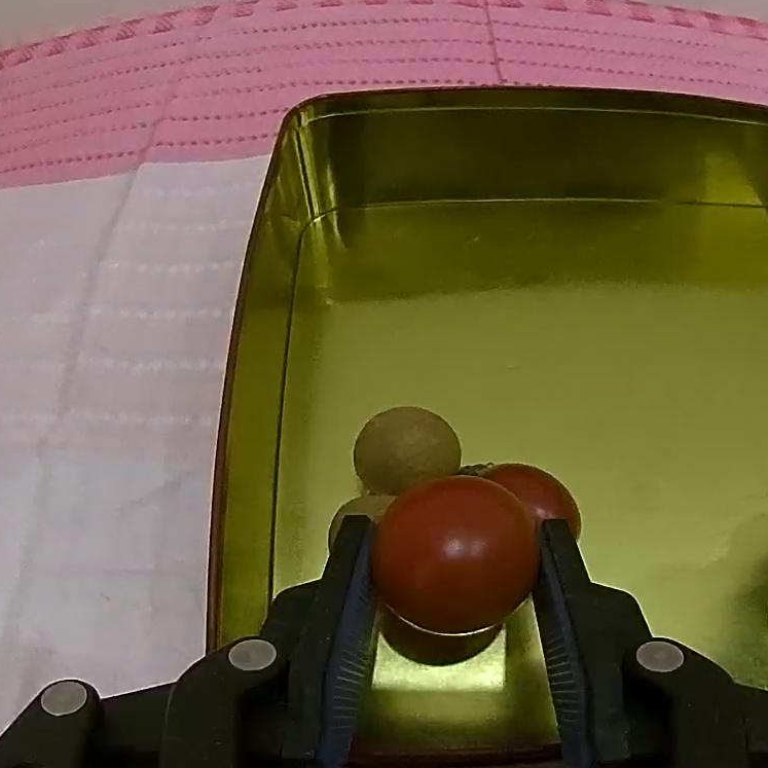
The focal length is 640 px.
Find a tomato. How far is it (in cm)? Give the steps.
Location: (456, 548)
Edge pixels: (372, 554), (538, 554)
Apparent size = 538 - 372 = 166 px
True size ≈ 2.8 cm
Distance = focal length × true size / apparent size = 640 × 2.8 / 166 = 10.8 cm
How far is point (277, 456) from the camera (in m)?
0.162
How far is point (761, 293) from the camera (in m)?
0.206
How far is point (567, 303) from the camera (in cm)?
19.9
